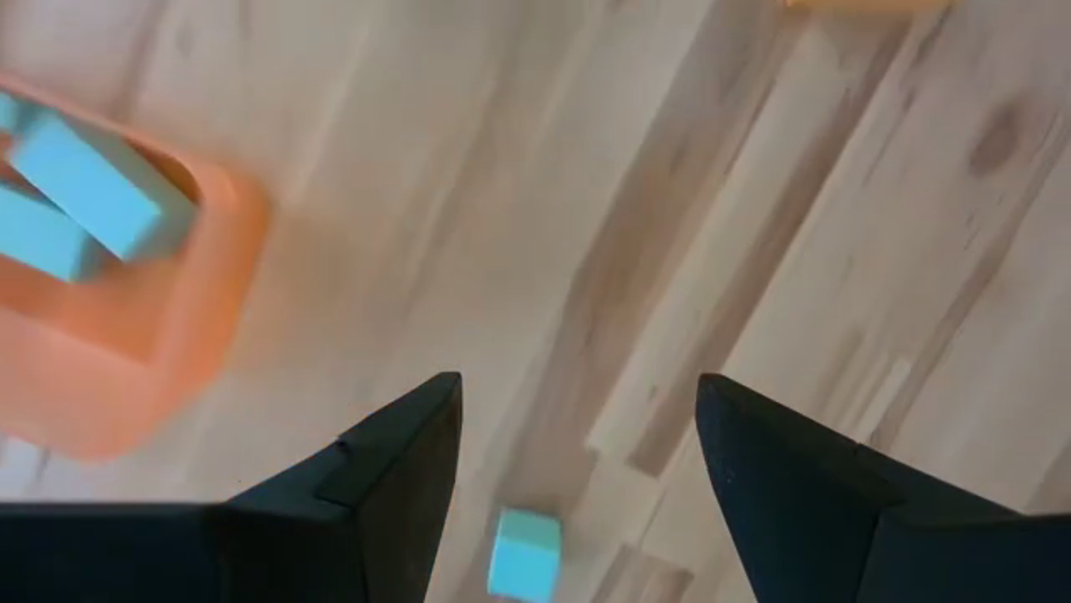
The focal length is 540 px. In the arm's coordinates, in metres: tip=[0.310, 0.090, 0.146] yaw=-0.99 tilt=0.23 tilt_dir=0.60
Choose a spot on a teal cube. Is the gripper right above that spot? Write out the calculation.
Teal cube: at (522, 553)
Going straight down, the gripper lands at: (562, 306)
Error right in the image ≈ -0.020 m
Error up in the image ≈ -0.116 m
Image right, in the arm's axes = (cos(yaw), sin(yaw)) = (cos(-0.99), sin(-0.99)) = (0.549, -0.836)
Image up, in the arm's axes = (-sin(yaw), cos(yaw)) = (0.836, 0.549)
Move = error right · image right + error up · image up = -0.020 · (0.549, -0.836) + (-0.116) · (0.836, 0.549) = (-0.108, -0.047) m
New position = tip + move = (0.310, 0.090) + (-0.108, -0.047) = (0.202, 0.043) m
Distance to move = √((-0.108)² + (-0.047)²) = 0.118 m
Lined up (within 0.02 m)? 0.118 ≥ 0.02, so no
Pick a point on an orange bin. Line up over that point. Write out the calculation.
Orange bin: at (124, 317)
Going straight down, the gripper lands at: (562, 306)
Error right in the image ≈ -0.218 m
Error up in the image ≈ -0.004 m
Image right, in the arm's axes = (cos(yaw), sin(yaw)) = (cos(-0.99), sin(-0.99)) = (0.549, -0.836)
Image up, in the arm's axes = (-sin(yaw), cos(yaw)) = (0.836, 0.549)
Move = error right · image right + error up · image up = -0.218 · (0.549, -0.836) + (-0.004) · (0.836, 0.549) = (-0.123, 0.180) m
New position = tip + move = (0.310, 0.090) + (-0.123, 0.180) = (0.187, 0.270) m
Distance to move = √((-0.123)² + 0.180²) = 0.218 m
Lined up before moving (within 0.02 m)? 0.218 ≥ 0.02, so no
